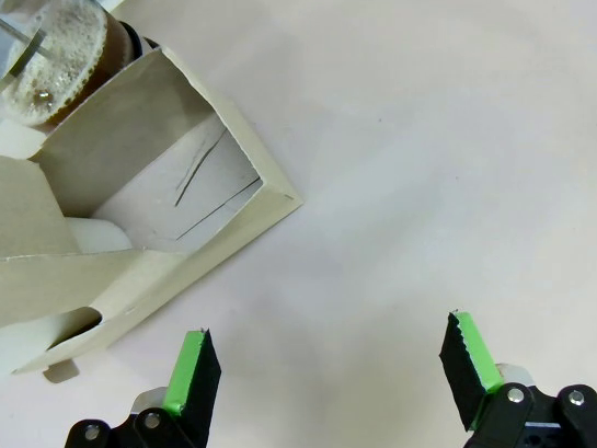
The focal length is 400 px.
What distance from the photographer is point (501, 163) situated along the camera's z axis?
8.91 inches

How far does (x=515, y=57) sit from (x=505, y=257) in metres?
0.138

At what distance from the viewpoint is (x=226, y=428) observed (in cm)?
24.1

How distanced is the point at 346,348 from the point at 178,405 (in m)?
0.155

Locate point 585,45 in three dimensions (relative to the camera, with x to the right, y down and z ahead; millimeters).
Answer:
(213, -135, 220)

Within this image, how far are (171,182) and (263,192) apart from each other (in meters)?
0.106

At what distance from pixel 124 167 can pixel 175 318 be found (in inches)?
4.17

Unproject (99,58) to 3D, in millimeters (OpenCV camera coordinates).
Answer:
(-113, -94, 193)

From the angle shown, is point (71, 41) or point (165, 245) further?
point (165, 245)

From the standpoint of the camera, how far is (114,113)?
7.48 inches

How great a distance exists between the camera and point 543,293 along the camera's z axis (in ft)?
0.705

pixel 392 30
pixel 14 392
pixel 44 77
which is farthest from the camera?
pixel 14 392

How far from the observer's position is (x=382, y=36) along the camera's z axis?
24.6 cm

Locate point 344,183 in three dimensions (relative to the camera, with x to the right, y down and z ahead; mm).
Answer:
(28, -25, 242)

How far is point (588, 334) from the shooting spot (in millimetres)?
206

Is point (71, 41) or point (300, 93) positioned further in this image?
point (300, 93)

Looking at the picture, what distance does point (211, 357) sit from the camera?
12.9 cm

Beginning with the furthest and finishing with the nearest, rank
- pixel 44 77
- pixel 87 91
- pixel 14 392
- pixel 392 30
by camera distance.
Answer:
pixel 14 392 > pixel 392 30 > pixel 87 91 > pixel 44 77

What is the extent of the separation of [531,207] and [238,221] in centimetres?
17.9

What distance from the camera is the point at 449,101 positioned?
0.771 feet

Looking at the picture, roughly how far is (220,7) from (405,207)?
7.92 inches

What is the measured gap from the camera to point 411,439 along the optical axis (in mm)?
221

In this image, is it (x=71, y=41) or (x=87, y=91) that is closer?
(x=71, y=41)
